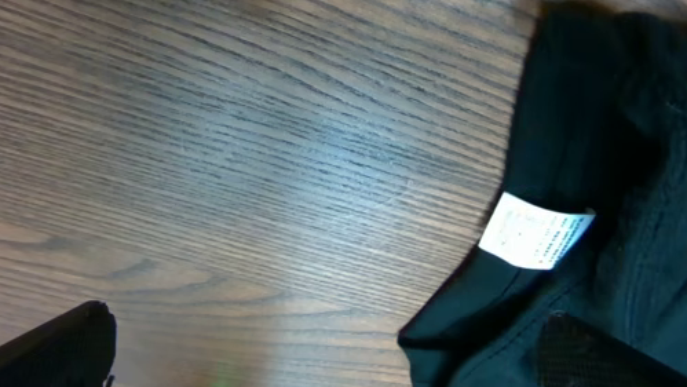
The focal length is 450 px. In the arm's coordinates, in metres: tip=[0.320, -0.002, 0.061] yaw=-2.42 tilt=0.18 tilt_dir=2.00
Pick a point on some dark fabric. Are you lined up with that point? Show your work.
Dark fabric: at (638, 146)
Where the gripper would land: (338, 148)
Gap right in the image ≈ 0.097 m
Gap up in the image ≈ 0.005 m
Image right, in the arm's axes = (cos(yaw), sin(yaw)) = (cos(-2.42), sin(-2.42)) = (-0.751, -0.661)
Image up, in the arm's axes = (-sin(yaw), cos(yaw)) = (0.661, -0.751)
Move = gap right × image right + gap up × image up = 0.097 × (-0.751, -0.661) + 0.005 × (0.661, -0.751) = (-0.070, -0.068) m
Goal = tip + move = (0.320, -0.002) + (-0.070, -0.068) = (0.250, -0.070) m
Length of the move = √((-0.070)² + (-0.068)²) = 0.098 m
Lined up (within 0.02 m)? 0.098 ≥ 0.02, so no
